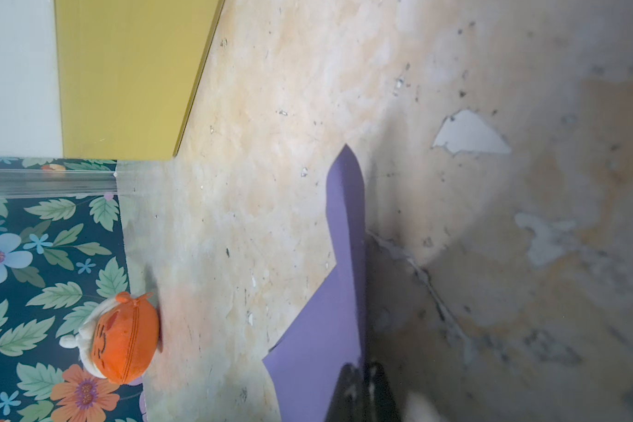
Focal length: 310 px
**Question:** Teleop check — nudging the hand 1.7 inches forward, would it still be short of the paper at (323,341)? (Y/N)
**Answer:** N

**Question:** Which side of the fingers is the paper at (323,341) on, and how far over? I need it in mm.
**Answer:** 13 millimetres left

